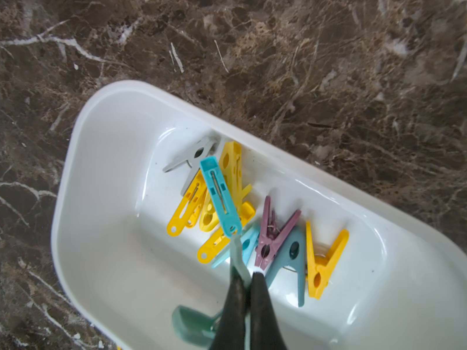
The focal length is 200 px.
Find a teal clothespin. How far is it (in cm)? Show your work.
Location: (292, 253)
Edges: (270, 264), (305, 267)
Span in the image = √((305 - 270)² + (267 - 264)²) = 35 px
Physical span ≈ 2.7 cm
Distance from the camera = focal length · physical span / span in the image = 200 · 2.7 / 35 = 15.4 cm
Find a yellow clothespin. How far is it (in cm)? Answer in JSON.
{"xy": [321, 265], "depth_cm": 14.8}
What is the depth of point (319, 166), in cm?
15.3
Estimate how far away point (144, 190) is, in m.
0.194
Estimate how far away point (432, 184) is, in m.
0.136
